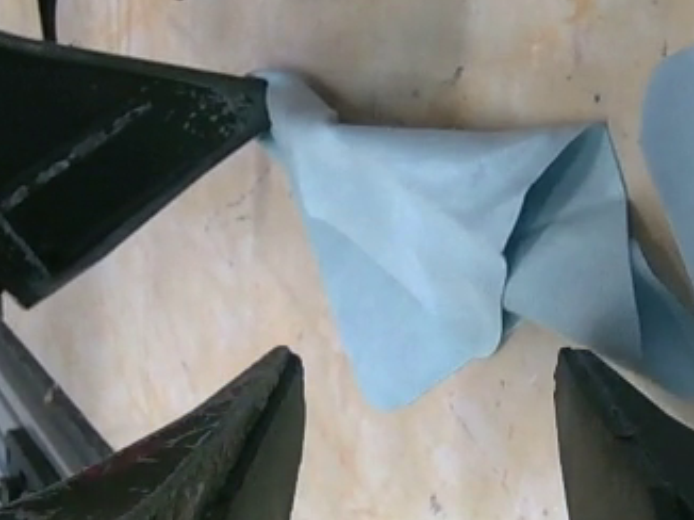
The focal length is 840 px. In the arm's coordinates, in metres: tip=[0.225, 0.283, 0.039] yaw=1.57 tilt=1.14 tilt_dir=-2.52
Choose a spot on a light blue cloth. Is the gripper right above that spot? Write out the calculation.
Light blue cloth: at (448, 233)
Spot straight below the gripper: (555, 347)
Offset right in the image ≈ -0.019 m
Offset up in the image ≈ 0.022 m
Image right, in the arm's axes = (cos(yaw), sin(yaw)) = (cos(1.57), sin(1.57)) = (0.001, 1.000)
Image up, in the arm's axes = (-sin(yaw), cos(yaw)) = (-1.000, 0.001)
Move = offset right × image right + offset up × image up = -0.019 × (0.001, 1.000) + 0.022 × (-1.000, 0.001) = (-0.022, -0.019) m
New position = tip + move = (0.225, 0.283) + (-0.022, -0.019) = (0.203, 0.264) m
Distance to move = √((-0.022)² + (-0.019)²) = 0.029 m
Lined up (within 0.02 m)? 0.029 ≥ 0.02, so no
